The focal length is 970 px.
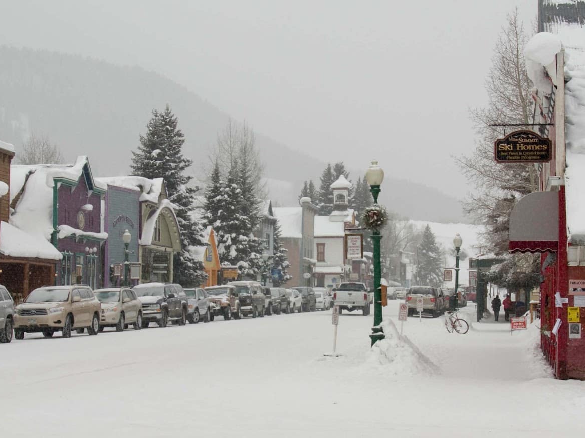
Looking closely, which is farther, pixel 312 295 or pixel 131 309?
pixel 312 295

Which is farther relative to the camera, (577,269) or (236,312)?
(236,312)

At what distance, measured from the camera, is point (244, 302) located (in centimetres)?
5251

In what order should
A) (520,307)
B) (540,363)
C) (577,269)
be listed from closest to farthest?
(577,269)
(540,363)
(520,307)

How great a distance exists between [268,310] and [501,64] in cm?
2561

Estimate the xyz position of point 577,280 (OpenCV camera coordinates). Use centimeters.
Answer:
(525, 113, 1800)

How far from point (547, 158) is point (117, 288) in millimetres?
21106

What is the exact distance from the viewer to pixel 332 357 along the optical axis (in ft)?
67.3

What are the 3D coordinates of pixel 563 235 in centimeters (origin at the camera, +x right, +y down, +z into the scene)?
(509, 30, 1834)

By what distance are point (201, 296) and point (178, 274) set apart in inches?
849

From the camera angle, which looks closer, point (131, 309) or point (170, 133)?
point (131, 309)

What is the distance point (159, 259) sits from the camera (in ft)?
210

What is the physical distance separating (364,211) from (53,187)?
30641mm

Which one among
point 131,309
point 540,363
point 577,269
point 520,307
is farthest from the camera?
point 520,307

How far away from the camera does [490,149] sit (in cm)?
3762

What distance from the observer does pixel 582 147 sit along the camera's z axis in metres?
18.6

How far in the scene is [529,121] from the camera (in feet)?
114

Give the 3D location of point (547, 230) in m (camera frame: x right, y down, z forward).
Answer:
(4.87, 0.22, 18.63)

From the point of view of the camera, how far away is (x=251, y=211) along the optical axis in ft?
252

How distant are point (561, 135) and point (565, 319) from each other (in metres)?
3.47

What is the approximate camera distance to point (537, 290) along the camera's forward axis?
45.8m

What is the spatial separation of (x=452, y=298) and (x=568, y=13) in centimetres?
4378

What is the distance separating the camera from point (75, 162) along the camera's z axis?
2105 inches
